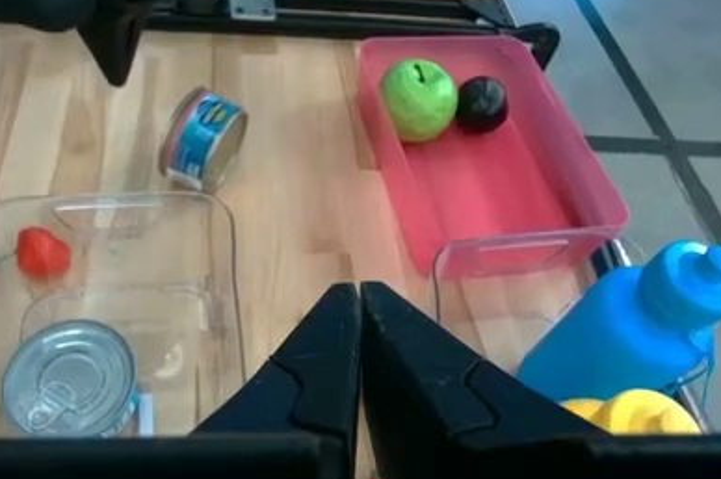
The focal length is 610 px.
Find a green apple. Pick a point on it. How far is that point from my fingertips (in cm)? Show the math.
Where the fingertips would meet: at (371, 315), depth: about 10.9 cm
Green apple: at (417, 80), depth: about 57.6 cm
Ahead = object depth - fingertip depth = 57.6 - 10.9 = 46.7 cm
Right of the fingertips: about 8.8 cm
Down from the fingertips: about -14.4 cm
Distance = sqrt(ahead^2 + right^2 + down^2) = sqrt(46.7^2 + 8.8^2 + (-14.4)^2) = 49.7 cm
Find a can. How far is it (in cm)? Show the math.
Location: (201, 143)
Edge pixels: (182, 185), (222, 97)
Apparent span = sqrt((222 - 182)^2 + (185 - 97)^2) = 97 px
True span: about 8.1 cm
Distance = focal length * true span / apparent span = 610 * 8.1 / 97 = 50.9 cm
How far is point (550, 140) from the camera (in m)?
0.609
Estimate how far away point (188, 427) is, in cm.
42.6
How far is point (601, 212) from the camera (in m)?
0.542
